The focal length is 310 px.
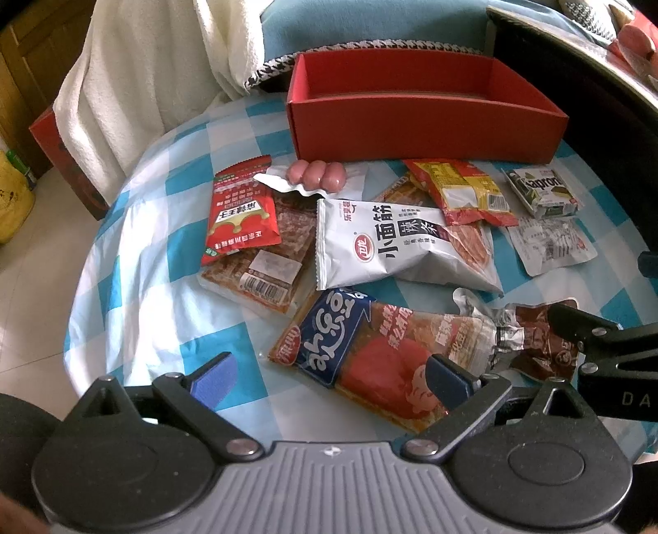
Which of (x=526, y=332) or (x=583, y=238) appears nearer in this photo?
(x=526, y=332)

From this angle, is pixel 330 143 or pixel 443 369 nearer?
pixel 443 369

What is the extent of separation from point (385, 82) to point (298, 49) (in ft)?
0.417

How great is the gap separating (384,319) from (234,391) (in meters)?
0.106

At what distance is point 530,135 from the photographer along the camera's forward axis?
236mm

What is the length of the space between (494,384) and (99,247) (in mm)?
362

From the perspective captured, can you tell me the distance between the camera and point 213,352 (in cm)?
19.7

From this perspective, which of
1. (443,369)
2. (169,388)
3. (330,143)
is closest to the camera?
(169,388)

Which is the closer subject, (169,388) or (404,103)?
(169,388)

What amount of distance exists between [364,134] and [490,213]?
0.424ft

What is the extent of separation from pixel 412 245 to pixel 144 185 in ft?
1.000

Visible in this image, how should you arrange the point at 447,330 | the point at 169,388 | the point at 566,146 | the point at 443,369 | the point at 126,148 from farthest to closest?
the point at 126,148 → the point at 566,146 → the point at 447,330 → the point at 443,369 → the point at 169,388

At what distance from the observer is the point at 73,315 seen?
8.88 inches

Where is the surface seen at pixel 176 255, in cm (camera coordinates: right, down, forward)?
(-13.3, -2.5, 24.1)

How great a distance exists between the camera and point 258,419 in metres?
0.175

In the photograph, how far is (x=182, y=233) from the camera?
253 mm

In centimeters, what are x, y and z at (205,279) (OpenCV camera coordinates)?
(-9.6, -0.4, 22.1)

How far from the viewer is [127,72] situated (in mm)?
277

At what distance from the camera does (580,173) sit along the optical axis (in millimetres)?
263

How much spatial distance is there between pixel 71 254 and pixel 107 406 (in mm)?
929

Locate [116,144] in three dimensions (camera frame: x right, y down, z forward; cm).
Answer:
(-33.0, -21.5, 35.0)

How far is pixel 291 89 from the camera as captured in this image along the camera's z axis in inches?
9.64

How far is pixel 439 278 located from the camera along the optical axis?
8.02 inches
